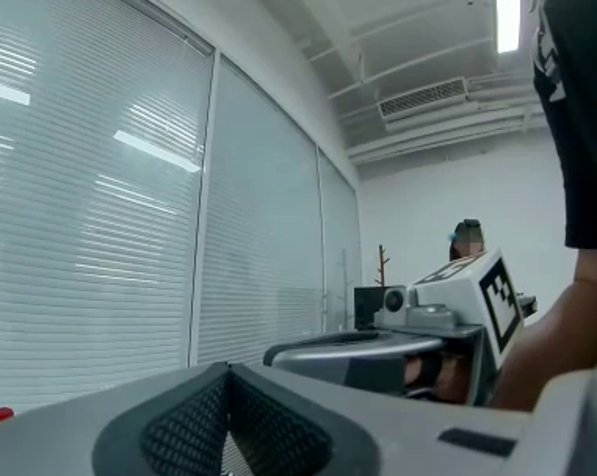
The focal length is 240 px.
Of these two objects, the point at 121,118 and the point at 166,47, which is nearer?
the point at 121,118

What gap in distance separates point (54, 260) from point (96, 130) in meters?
0.404

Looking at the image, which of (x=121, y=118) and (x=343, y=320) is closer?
(x=121, y=118)

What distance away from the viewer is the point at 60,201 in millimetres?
394

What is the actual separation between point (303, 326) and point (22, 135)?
4.944ft

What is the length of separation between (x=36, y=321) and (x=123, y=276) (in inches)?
10.24

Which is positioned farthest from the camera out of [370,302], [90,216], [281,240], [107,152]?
[370,302]

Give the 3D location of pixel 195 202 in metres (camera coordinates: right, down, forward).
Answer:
(-0.366, -0.132, 0.789)

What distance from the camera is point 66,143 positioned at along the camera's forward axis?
412 millimetres

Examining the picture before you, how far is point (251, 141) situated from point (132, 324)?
39.65 inches

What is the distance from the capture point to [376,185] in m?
2.991

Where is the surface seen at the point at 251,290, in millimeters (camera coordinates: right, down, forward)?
(-199, 231, 1003)

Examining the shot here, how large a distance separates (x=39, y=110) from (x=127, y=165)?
1.006 ft

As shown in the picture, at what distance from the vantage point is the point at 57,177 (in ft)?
1.276

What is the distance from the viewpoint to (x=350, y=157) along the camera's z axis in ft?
9.296

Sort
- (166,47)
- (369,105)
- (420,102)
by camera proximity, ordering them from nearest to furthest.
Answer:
(166,47) → (420,102) → (369,105)

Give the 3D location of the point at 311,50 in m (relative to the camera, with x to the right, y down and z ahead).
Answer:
(0.240, -1.937, 2.183)

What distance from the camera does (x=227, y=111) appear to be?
3.370ft

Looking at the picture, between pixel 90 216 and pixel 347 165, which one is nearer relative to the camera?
pixel 90 216

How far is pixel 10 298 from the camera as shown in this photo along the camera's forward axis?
0.857 feet

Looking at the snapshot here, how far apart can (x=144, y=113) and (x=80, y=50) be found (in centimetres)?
31.9

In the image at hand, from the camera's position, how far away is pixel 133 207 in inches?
22.86

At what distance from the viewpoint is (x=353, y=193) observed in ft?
8.989
